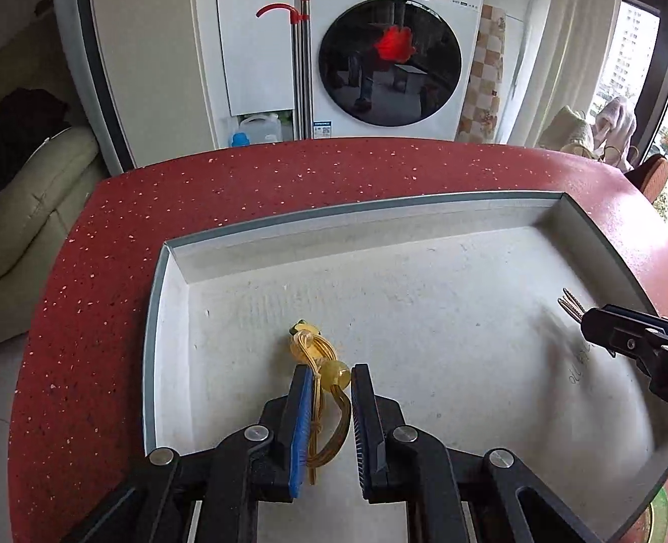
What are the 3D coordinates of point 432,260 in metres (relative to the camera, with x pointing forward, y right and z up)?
(0.185, 0.060, 0.007)

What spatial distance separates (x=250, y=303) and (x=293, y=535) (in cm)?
11.8

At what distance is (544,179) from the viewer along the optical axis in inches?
10.88

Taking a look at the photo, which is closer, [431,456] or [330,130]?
[431,456]

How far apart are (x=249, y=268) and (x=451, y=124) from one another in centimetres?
117.4

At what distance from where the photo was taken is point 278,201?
0.229m

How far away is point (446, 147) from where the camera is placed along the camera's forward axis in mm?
299

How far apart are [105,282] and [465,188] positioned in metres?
0.296

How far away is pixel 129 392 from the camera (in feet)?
0.432

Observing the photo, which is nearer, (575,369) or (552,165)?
(575,369)

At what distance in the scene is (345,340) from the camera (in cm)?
15.1

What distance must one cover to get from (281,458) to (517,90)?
1.535 m

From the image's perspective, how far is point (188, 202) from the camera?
0.231 meters

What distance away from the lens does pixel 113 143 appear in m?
0.661

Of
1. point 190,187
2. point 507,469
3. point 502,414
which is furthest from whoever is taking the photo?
point 190,187

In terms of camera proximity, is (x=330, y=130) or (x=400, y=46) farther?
(x=330, y=130)

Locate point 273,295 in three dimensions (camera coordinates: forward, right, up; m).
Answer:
(0.167, -0.033, -0.013)

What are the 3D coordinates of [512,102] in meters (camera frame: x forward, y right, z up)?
(1.055, 0.775, 0.756)

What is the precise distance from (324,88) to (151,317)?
1.014 meters

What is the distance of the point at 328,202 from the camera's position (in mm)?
225

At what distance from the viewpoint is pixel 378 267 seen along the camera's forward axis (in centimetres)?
18.0

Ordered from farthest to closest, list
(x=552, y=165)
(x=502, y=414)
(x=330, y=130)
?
(x=330, y=130), (x=552, y=165), (x=502, y=414)

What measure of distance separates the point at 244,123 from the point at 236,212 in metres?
0.966
